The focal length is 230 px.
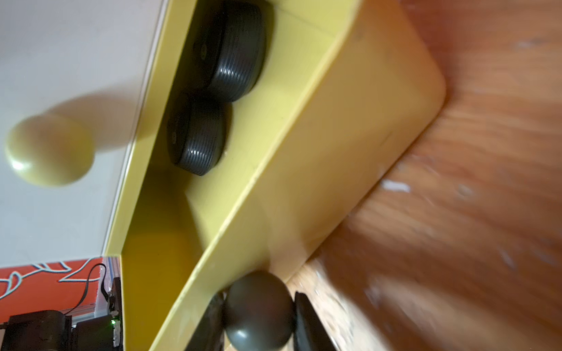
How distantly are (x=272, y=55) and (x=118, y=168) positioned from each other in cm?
10.2

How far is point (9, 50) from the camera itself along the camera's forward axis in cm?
6.7

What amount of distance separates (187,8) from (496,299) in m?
0.139

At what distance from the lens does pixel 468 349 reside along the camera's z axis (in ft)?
0.249

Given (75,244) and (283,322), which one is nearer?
(283,322)

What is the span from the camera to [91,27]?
0.246ft

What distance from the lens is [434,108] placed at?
7.9 cm

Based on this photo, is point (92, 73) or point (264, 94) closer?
point (92, 73)

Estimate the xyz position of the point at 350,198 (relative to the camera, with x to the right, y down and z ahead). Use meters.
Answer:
(0.027, 0.009, 0.095)

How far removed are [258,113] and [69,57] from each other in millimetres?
85

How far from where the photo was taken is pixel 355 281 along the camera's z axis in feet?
0.337

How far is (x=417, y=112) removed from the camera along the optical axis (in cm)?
7.5

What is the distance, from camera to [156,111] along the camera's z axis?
0.110m

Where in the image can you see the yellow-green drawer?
(347, 135)

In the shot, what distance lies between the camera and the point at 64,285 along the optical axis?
58.2cm

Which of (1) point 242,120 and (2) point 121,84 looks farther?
(1) point 242,120

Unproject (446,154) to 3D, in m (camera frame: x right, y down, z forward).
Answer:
(0.055, -0.007, 0.083)

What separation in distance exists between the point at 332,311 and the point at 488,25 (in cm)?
11.5
